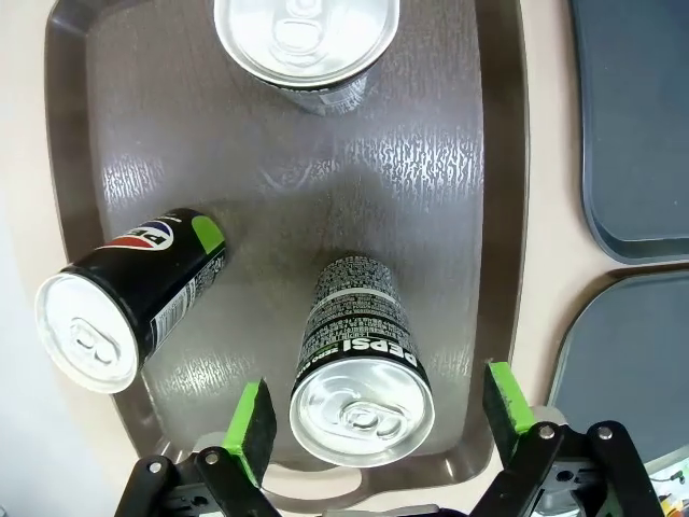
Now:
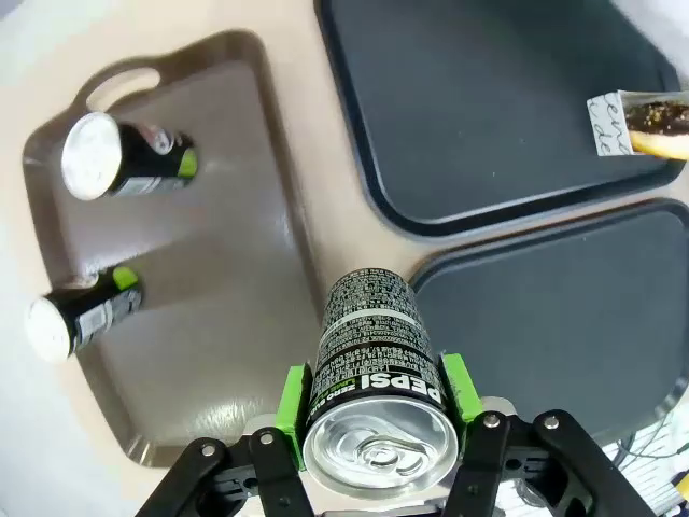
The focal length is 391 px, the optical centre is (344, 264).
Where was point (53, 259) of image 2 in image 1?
[70, 183]
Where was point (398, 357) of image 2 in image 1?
moved
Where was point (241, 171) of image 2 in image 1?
[435, 114]
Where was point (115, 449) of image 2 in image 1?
[119, 448]
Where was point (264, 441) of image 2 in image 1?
on the gripper
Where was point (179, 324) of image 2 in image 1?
[272, 312]
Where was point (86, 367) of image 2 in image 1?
hidden
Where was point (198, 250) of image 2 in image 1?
[337, 212]
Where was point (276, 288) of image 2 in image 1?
[438, 284]
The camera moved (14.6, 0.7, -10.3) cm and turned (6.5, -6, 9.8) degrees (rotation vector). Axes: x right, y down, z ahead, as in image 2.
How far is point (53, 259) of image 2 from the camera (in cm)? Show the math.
Same point in image 1: (70, 183)
Lens distortion: too large to triangulate
Depth by eye ≈ 32.9 cm
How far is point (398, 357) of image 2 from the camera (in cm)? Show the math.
Same point in image 1: it moved, so can't triangulate
Depth by eye ≈ 13.5 cm
